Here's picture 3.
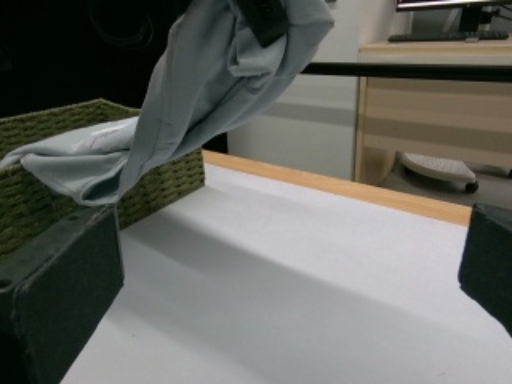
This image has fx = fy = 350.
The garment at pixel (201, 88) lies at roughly 23.5 cm from the camera.
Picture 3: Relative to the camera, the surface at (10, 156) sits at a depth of 34.0 cm.
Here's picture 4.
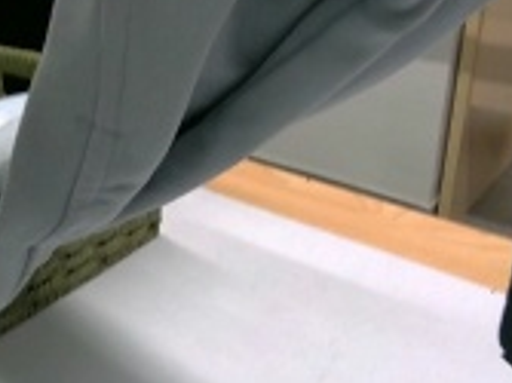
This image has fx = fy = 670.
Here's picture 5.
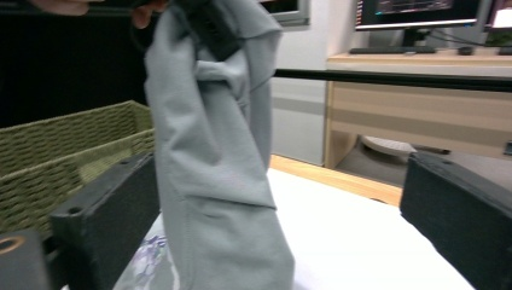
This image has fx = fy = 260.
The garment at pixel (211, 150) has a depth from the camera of 19.4 cm.
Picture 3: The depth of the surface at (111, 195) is 33.7 cm.
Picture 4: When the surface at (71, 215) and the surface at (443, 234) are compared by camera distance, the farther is the surface at (443, 234).
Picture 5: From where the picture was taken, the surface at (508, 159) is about 111.3 cm away.
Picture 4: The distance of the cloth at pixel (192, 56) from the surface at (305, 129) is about 151.2 cm.
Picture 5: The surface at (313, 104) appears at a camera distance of 151.7 cm.
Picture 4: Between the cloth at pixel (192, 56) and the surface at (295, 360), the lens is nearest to the cloth at pixel (192, 56).
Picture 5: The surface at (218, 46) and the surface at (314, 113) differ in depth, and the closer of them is the surface at (218, 46).
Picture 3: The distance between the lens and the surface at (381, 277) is 33.8 cm.
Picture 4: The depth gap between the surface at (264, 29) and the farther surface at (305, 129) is 149.4 cm.
